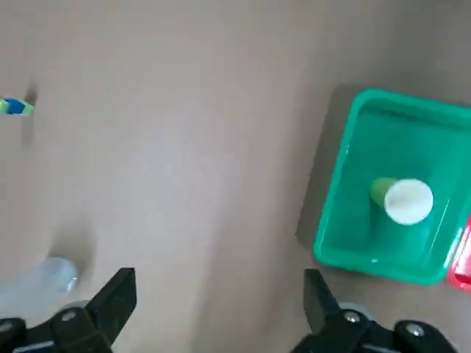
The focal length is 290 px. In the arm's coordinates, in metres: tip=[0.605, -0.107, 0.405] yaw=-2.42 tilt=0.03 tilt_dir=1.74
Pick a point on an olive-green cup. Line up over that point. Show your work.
Olive-green cup: pixel (404, 199)
Going straight down, the gripper lands at: (239, 175)
Offset right in the image ≈ 0.265 m
Offset up in the image ≈ -0.027 m
Image right, in the arm's axes = (cos(yaw), sin(yaw)) = (cos(-2.42), sin(-2.42)) = (-0.751, -0.661)
Image up, in the arm's axes = (-sin(yaw), cos(yaw)) = (0.661, -0.751)
Move = offset right × image right + offset up × image up = 0.265 × (-0.751, -0.661) + (-0.027) × (0.661, -0.751) = (-0.217, -0.155) m
Target = tip + move = (0.605, -0.107) + (-0.217, -0.155) = (0.388, -0.262) m
Length of the move = √((-0.217)² + (-0.155)²) = 0.267 m
Lined up before the move (within 0.02 m)? 0.267 ≥ 0.02, so no
